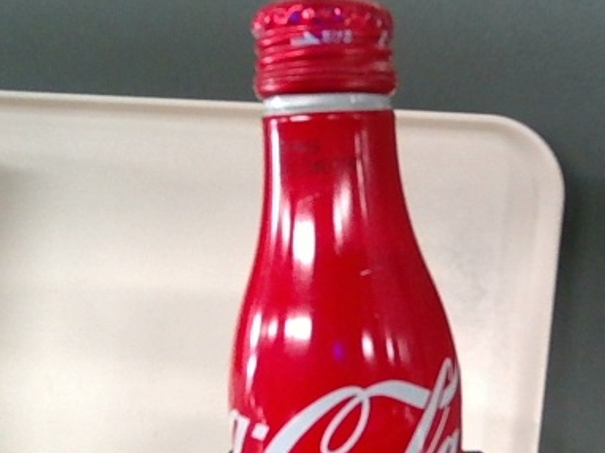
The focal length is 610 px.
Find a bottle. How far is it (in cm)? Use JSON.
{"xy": [346, 380], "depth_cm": 10.6}
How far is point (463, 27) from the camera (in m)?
0.283
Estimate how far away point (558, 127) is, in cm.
27.7
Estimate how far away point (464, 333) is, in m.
0.284
